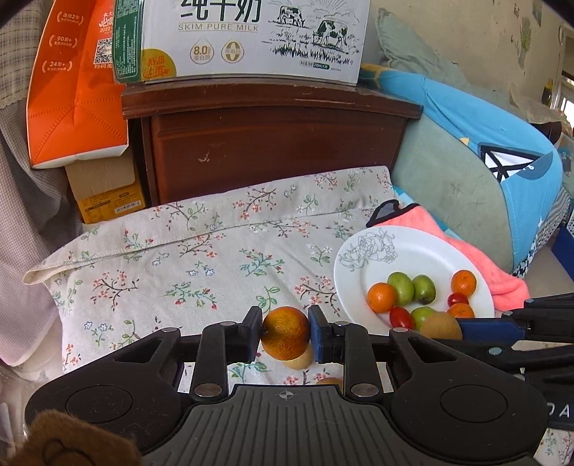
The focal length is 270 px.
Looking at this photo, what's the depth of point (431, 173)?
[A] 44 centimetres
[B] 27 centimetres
[A] 44 centimetres
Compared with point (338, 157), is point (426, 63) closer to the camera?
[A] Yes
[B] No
[B] No
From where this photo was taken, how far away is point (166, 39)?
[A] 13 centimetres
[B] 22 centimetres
[B] 22 centimetres
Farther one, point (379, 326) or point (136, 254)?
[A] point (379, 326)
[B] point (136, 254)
[B] point (136, 254)
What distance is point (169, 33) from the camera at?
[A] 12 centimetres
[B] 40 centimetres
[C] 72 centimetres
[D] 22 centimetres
[D] 22 centimetres
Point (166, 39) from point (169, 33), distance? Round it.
1 centimetre.
